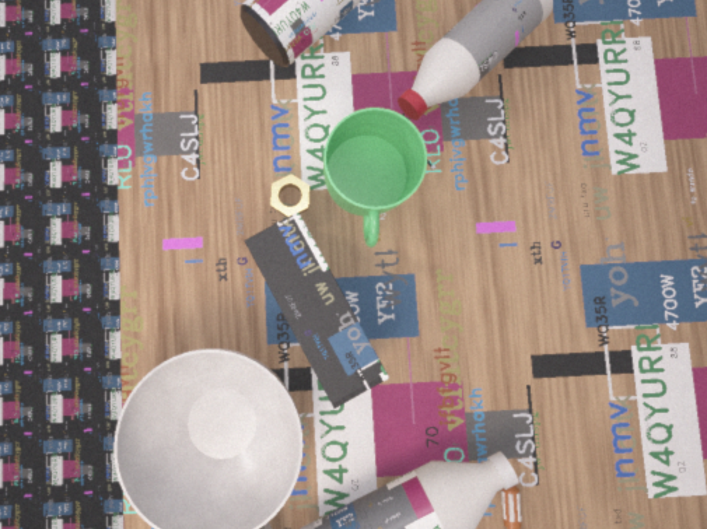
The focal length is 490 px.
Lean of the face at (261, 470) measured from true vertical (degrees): 49°
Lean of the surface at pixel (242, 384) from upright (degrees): 57°
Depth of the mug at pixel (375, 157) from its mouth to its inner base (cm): 7cm
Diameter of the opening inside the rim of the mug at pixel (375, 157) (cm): 9cm
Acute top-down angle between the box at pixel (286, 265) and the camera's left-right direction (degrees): 61°
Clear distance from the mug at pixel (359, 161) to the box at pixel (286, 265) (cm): 4cm
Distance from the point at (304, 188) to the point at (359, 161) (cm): 7cm
